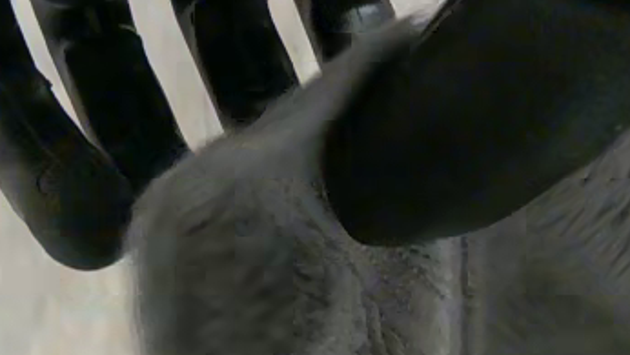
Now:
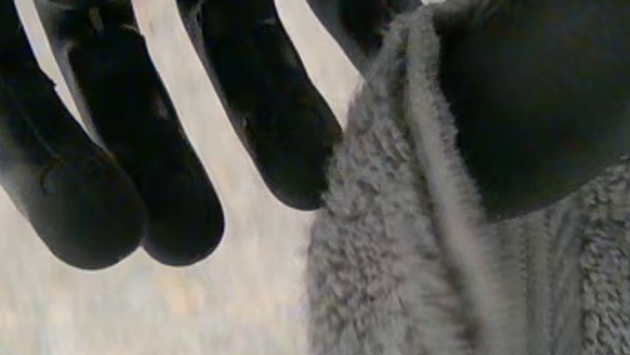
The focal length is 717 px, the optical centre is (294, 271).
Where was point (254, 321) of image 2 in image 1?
out of view
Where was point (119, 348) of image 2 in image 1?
out of view
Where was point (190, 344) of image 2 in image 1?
out of view
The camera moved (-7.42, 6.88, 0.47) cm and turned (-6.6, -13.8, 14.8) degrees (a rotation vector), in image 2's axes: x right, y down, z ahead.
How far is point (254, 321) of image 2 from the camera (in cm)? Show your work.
Same point in image 1: out of view, so can't triangulate
Depth ≈ 66.2 cm
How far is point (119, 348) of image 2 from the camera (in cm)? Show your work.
Same point in image 1: out of view, so can't triangulate
Depth ≈ 65.5 cm
